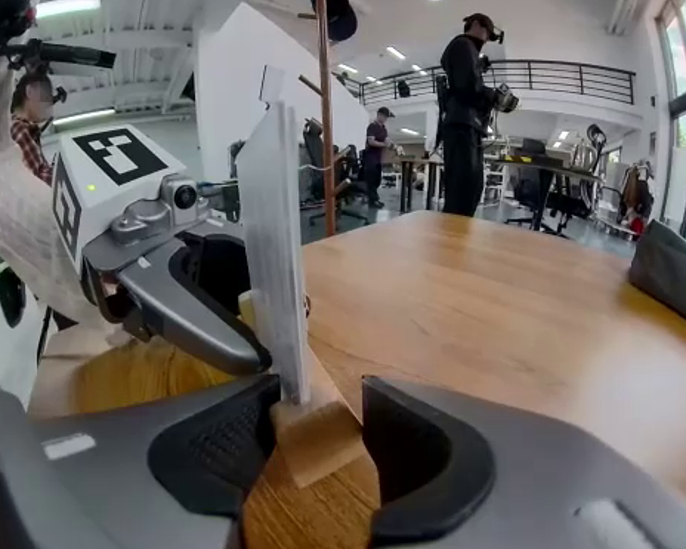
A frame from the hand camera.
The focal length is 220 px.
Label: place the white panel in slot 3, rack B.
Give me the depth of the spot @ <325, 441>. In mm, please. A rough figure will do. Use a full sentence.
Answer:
The z-distance from the camera to the spot @ <325, 441> is 91 millimetres.
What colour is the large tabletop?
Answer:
The large tabletop is a light wood brown.
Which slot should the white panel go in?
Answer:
The white panel should go in slot 3.
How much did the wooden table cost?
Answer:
I can't tell the table's price from the photo.
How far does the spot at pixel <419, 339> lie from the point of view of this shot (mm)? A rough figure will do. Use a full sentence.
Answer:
The depth at the spot at pixel <419, 339> is 198 millimetres.
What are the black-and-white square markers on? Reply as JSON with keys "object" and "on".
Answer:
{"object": "black-and-white square markers", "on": "white box on the left gripper"}
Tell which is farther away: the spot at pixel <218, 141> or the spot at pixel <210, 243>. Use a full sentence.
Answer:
Seen from the camera, of the spot at pixel <218, 141> and the spot at pixel <210, 243> the further one is the spot at pixel <218, 141>.
